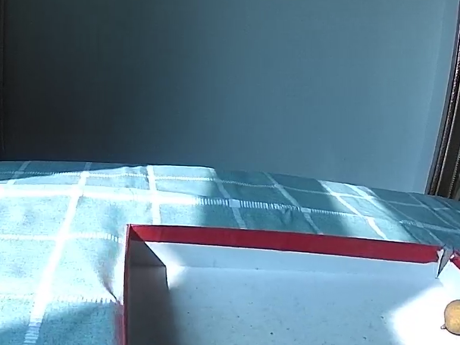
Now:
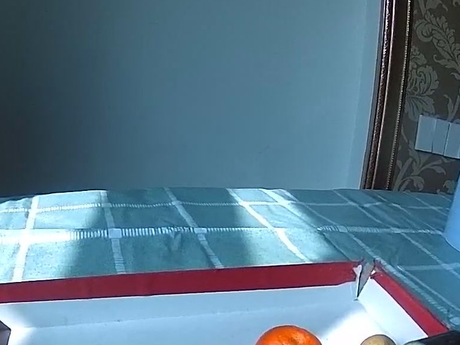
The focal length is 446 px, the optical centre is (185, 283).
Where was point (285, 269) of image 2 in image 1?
[386, 244]
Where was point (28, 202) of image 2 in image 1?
[144, 170]
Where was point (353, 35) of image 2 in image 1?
[428, 53]
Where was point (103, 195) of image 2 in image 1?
[212, 172]
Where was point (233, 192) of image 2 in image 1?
[324, 184]
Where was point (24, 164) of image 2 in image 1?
[110, 140]
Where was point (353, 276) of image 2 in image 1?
[436, 258]
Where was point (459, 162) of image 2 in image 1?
out of view
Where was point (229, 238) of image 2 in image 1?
[329, 219]
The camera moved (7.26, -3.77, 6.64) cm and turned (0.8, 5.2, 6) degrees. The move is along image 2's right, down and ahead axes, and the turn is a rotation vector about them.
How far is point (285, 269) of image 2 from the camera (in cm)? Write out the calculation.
Match in image 1: (386, 244)
Lens distortion: too large to triangulate
Estimated depth ≈ 33.6 cm
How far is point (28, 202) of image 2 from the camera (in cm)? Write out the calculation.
Match in image 1: (144, 170)
Lens distortion: too large to triangulate
Estimated depth ≈ 54.2 cm
